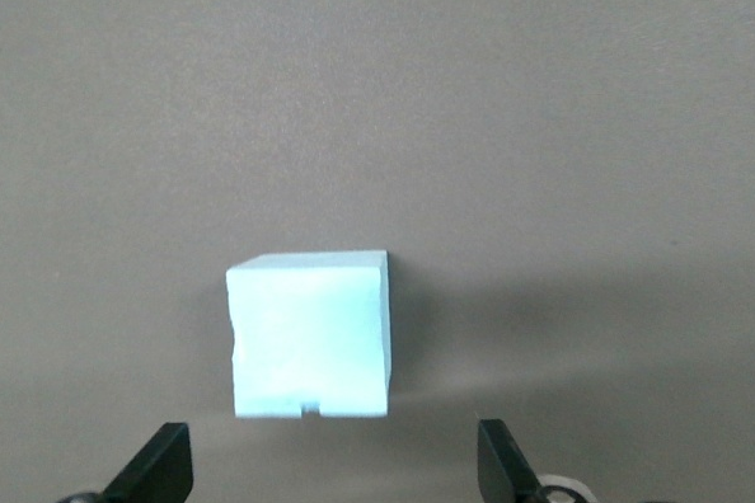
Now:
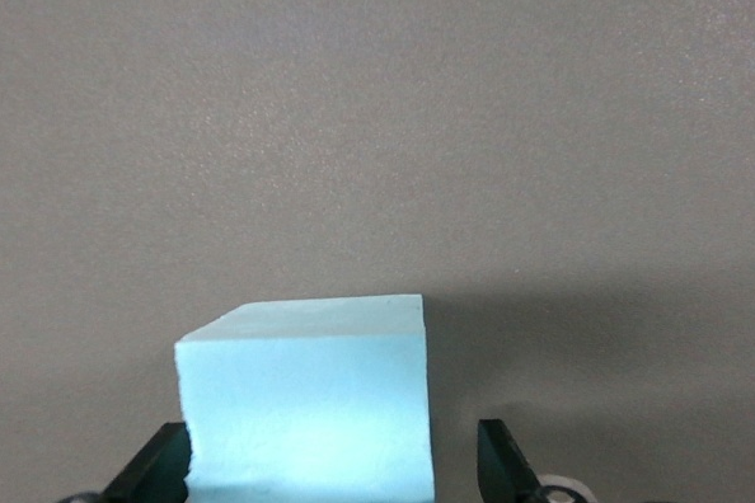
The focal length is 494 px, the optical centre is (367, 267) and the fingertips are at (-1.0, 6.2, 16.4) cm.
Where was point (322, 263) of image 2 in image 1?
[319, 226]
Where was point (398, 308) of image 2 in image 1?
[368, 256]
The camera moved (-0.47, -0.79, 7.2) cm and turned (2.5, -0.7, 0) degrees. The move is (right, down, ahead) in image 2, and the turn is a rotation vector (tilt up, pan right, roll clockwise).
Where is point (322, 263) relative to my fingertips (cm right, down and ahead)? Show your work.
In image 1: (319, 226)
Lens distortion: small
Corrected for the turn = (319, 226) rotated by (-2.5, 0.7, 0) degrees = (325, 248)
Disparity in y = 248 - 263 = -15 px
Pixels from centre = 248 - 267 = -19 px
Depth = (focal length * move down - pixels from centre * move ahead) / disparity = (494 * (-0.79) - (-19) * 7.2) / (-15) = (-390.26 - (-136.8)) / (-15) = -253.46 / (-15) = 16.9 cm
Right of the camera = (x - centre x) * depth / focal length = (322 - 367) * 16.9 / 494 = -1.5 cm
Down from the camera = (y - centre y) * depth / focal length = (263 - 267) * 16.9 / 494 = -0.1 cm
From the fingertips = (right, down, depth) - fingertips = (-1.5, -0.1, 16.9) - (-1.0, 6.2, 16.4) = (-0.5, -6.3, 0.5) cm
Is that point where the fingertips would close? no
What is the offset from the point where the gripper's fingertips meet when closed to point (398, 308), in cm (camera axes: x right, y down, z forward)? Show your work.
In image 1: (368, 256)
Lens distortion: small
Corrected for the turn = (368, 256) rotated by (-2.5, 0.7, 0) degrees = (374, 278)
Disparity in y = 278 - 308 = -30 px
Pixels from centre = 278 - 267 = 11 px
Depth = (focal length * move down - pixels from centre * move ahead) / disparity = (494 * (-0.79) - 11 * 7.2) / (-30) = (-390.26 - 79.2) / (-30) = -469.46 / (-30) = 15.6 cm
Right of the camera = (x - centre x) * depth / focal length = (398 - 367) * 15.6 / 494 = 1.0 cm
Down from the camera = (y - centre y) * depth / focal length = (308 - 267) * 15.6 / 494 = 1.3 cm
From the fingertips = (right, down, depth) - fingertips = (1.0, 1.3, 15.6) - (-1.0, 6.2, 16.4) = (2.0, -4.9, -0.8) cm
Is that point where the fingertips would close? no
